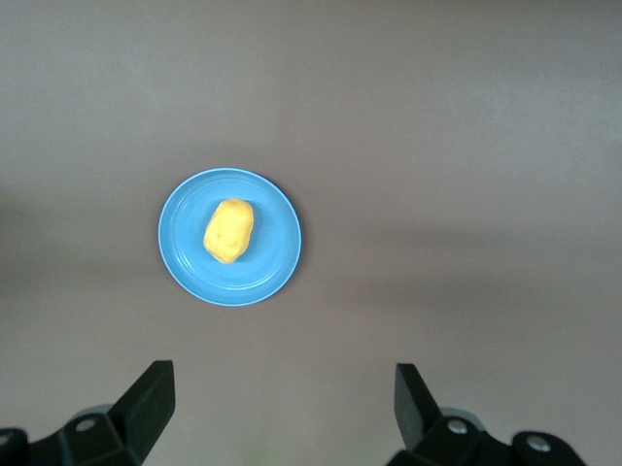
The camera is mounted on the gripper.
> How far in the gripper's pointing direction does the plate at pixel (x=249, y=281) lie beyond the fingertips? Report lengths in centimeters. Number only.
38.4
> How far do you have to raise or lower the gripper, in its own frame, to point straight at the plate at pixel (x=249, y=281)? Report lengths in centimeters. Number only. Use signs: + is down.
5.3
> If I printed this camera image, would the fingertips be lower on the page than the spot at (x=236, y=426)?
no
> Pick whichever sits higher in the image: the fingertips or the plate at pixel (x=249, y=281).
the plate at pixel (x=249, y=281)
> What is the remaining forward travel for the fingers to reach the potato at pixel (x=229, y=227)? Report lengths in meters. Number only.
0.334
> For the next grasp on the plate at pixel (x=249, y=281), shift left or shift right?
left
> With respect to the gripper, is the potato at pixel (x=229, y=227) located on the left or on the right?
left
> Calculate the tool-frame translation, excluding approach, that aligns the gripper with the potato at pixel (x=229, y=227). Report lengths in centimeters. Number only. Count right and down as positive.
[-9.5, -3.0]
